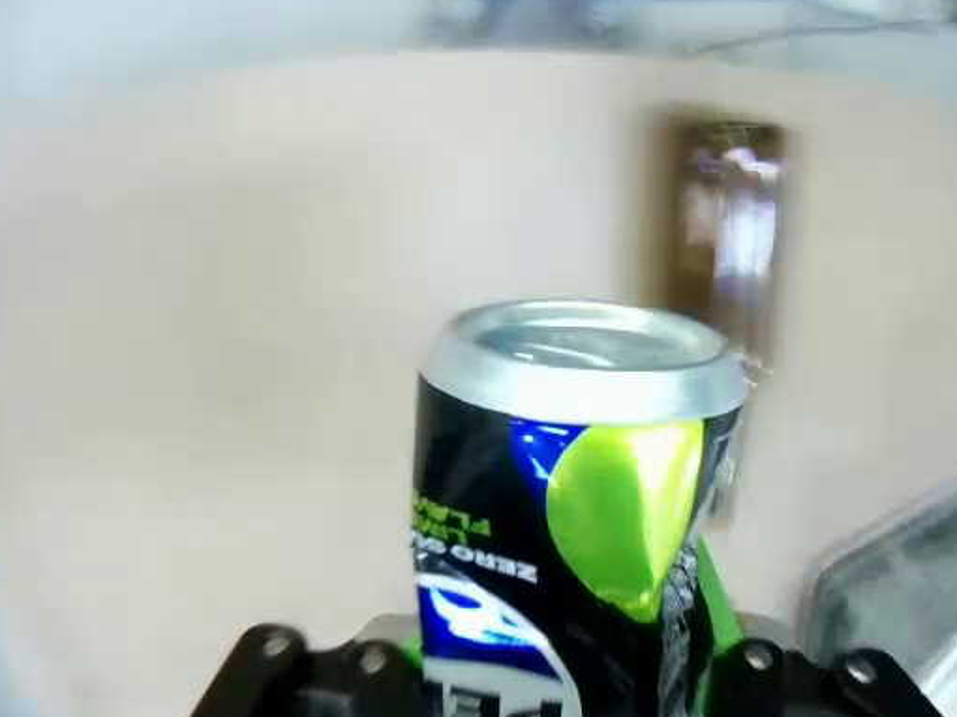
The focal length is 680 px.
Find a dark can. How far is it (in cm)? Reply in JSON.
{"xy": [578, 417], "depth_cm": 9.6}
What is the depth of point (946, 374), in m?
0.461
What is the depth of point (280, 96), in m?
0.231
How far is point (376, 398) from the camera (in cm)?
29.2
